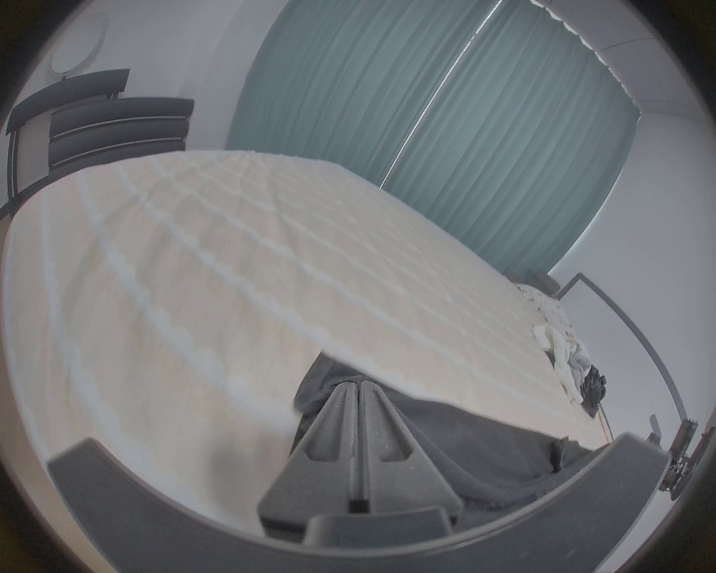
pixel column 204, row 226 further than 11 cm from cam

yes

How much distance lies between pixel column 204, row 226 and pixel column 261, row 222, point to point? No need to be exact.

8 cm

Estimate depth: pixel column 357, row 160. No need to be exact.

142 cm

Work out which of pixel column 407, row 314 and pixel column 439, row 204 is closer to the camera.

pixel column 407, row 314

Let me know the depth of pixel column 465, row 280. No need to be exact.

54 cm

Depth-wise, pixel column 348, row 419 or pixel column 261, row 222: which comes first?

pixel column 348, row 419

